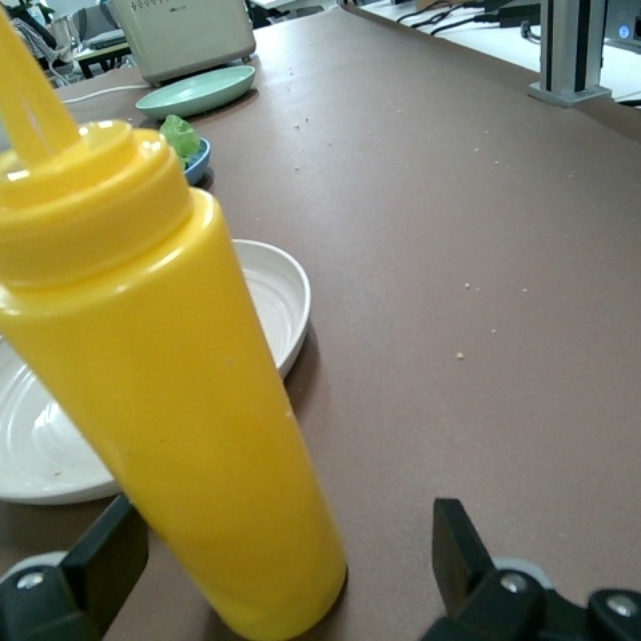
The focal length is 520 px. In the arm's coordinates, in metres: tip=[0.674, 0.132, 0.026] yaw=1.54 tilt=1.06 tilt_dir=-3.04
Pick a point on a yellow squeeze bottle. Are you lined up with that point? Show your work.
Yellow squeeze bottle: at (114, 286)
Where the gripper would land if it went straight down: (295, 510)
Error right in the picture ≈ 0.001 m
Error up in the picture ≈ -0.026 m (as if seen from straight overhead; perspective puts the point's pixel above the landing spot)
Picture right, in the arm's axes = (cos(yaw), sin(yaw)) = (cos(1.54), sin(1.54)) = (0.031, 1.000)
Picture up, in the arm's axes = (-sin(yaw), cos(yaw)) = (-1.000, 0.031)
Move = error right × picture right + error up × picture up = 0.001 × (0.031, 1.000) + (-0.026) × (-1.000, 0.031) = (0.026, 0.000) m
Target = tip + move = (0.674, 0.132) + (0.026, 0.000) = (0.700, 0.132) m
Distance to move = √(0.026² + 0.000²) = 0.026 m
Lined up (within 0.02 m)? 0.026 ≥ 0.02, so no
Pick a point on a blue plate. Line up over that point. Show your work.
Blue plate: at (199, 160)
Where the gripper would land if it went straight down: (295, 510)
Error right in the picture ≈ -0.112 m
Error up in the picture ≈ 0.404 m
Picture right, in the arm's axes = (cos(yaw), sin(yaw)) = (cos(1.54), sin(1.54)) = (0.031, 1.000)
Picture up, in the arm's axes = (-sin(yaw), cos(yaw)) = (-1.000, 0.031)
Move = error right × picture right + error up × picture up = -0.112 × (0.031, 1.000) + 0.404 × (-1.000, 0.031) = (-0.407, -0.099) m
Target = tip + move = (0.674, 0.132) + (-0.407, -0.099) = (0.267, 0.033) m
Distance to move = √((-0.407)² + (-0.099)²) = 0.419 m
Lined up to begin with (within 0.02 m)? 0.419 ≥ 0.02, so no
